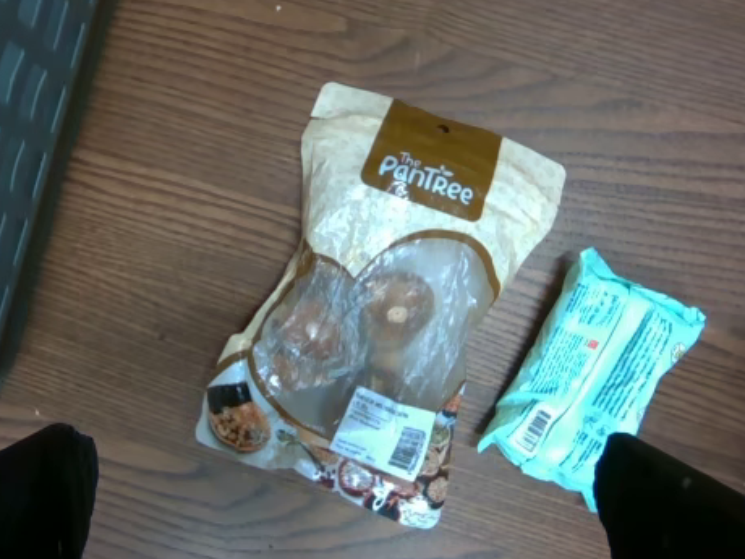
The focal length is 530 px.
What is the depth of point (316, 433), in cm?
28.0
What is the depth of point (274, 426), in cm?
28.3
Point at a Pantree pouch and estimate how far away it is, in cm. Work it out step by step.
Position in the image: (429, 196)
Opposite edges: (312, 480), (449, 121)
Apparent size = √((449 − 312)² + (480 − 121)²) = 384 px
True size ≈ 21.7 cm
Depth = focal length × true size ÷ apparent size = 530 × 21.7 ÷ 384 = 30.0 cm
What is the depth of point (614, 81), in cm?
31.9
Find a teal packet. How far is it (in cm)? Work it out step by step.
Position in the image: (621, 331)
Opposite edges: (535, 475), (643, 287)
Apparent size = √((643 − 535)² + (475 − 287)²) = 217 px
True size ≈ 12.0 cm
Depth = focal length × true size ÷ apparent size = 530 × 12.0 ÷ 217 = 29.3 cm
